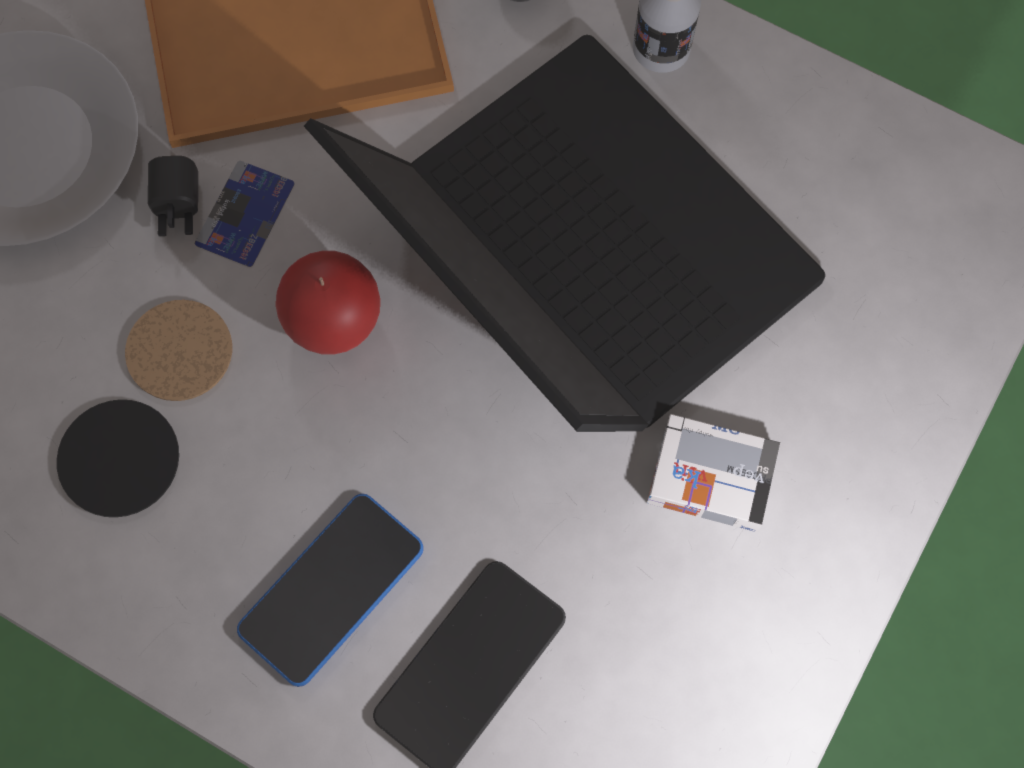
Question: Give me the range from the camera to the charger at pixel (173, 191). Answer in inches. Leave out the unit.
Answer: 46.2

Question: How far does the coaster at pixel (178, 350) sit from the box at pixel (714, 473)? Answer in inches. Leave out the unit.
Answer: 17.4

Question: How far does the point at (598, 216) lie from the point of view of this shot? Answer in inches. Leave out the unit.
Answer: 47.1

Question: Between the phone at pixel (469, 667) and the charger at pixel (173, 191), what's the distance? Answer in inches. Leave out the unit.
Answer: 17.9

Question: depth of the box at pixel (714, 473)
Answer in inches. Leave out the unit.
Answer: 43.8

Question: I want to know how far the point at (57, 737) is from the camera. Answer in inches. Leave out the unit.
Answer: 70.1

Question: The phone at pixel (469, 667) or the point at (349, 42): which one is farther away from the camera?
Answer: point at (349, 42)

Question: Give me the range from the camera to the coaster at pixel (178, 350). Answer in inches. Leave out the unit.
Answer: 46.0

